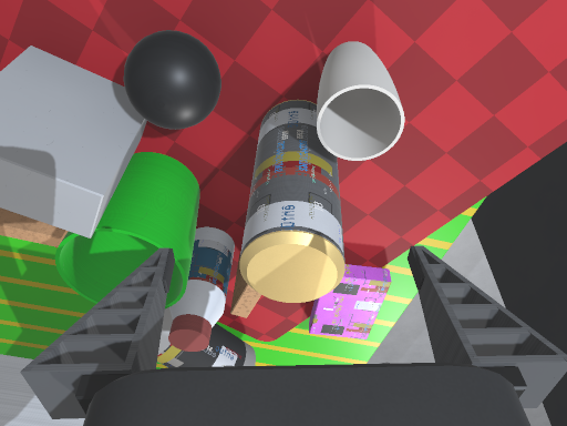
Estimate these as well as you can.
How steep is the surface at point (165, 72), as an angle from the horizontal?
36 deg
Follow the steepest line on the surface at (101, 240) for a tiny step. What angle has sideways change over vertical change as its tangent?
5 deg
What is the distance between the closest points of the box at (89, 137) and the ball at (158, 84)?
9 mm
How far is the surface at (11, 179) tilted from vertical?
90 deg
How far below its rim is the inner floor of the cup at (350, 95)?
69 mm
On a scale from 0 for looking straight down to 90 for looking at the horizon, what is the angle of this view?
42 deg
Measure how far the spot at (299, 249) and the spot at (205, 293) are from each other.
154 mm
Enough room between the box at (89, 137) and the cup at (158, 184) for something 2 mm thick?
yes
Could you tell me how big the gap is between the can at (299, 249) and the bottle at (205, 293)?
94 mm
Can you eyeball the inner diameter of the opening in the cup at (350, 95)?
42 mm
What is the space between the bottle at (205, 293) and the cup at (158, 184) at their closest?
11 mm
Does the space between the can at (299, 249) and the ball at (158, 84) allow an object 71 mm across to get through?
no
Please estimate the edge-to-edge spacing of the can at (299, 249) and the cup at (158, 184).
57 mm
